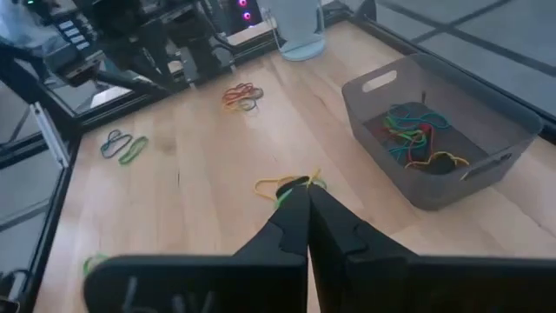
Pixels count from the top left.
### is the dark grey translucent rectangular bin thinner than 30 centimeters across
yes

